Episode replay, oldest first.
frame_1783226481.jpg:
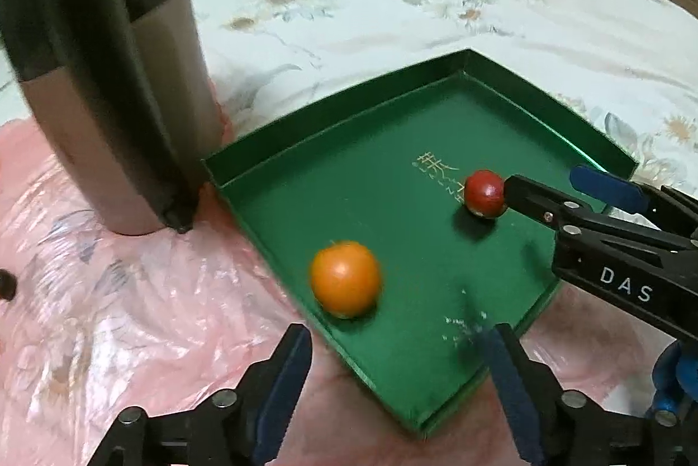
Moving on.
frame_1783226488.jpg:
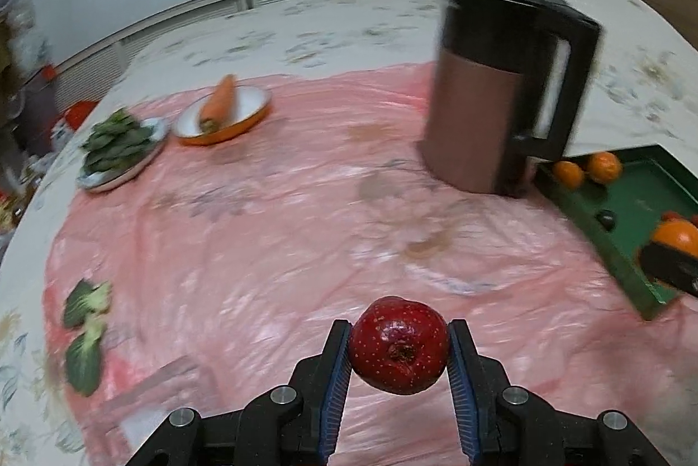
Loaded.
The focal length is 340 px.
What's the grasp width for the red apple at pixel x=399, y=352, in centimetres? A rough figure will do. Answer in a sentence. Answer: The width across the red apple at pixel x=399, y=352 works out to 3 cm.
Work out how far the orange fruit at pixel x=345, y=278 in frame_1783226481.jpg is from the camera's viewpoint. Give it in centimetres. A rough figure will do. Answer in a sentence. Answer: The estimated depth of the orange fruit at pixel x=345, y=278 in frame_1783226481.jpg from the camera is 17 cm.
